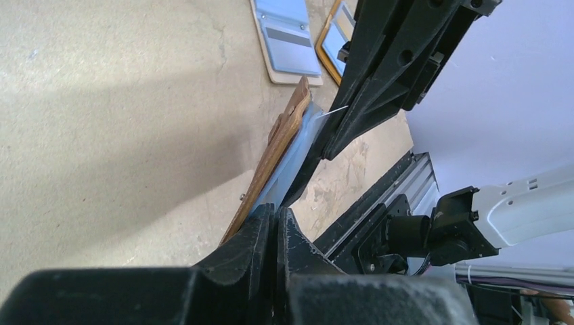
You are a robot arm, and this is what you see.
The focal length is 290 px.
| the surface at [403, 18] camera depth (centimeters) | 17.4 |
| the surface at [70, 55] minus the surface at [164, 307] depth (centimeters) | 16.4 |
| the surface at [481, 202] vs the surface at [508, 166] farther | surface at [508, 166] |
| further back: the surface at [177, 237] or the surface at [248, 246] | surface at [177, 237] |
| the surface at [177, 237] to the surface at [403, 18] straight line (centimeters) | 22.2 |
| spatial distance the surface at [481, 202] to the surface at [164, 307] (centimeters) | 40.3 |
